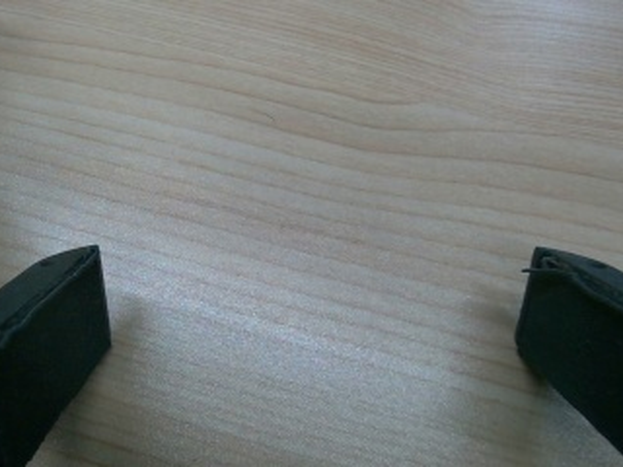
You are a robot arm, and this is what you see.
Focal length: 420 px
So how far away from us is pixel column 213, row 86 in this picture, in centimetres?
approximately 12.8 centimetres

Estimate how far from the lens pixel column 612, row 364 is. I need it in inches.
approximately 2.7 inches

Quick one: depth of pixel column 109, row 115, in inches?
approximately 4.7 inches

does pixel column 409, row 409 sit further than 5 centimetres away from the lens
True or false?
true

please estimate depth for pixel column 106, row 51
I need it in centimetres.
approximately 13.2 centimetres

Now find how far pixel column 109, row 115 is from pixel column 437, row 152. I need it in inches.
approximately 3.8 inches

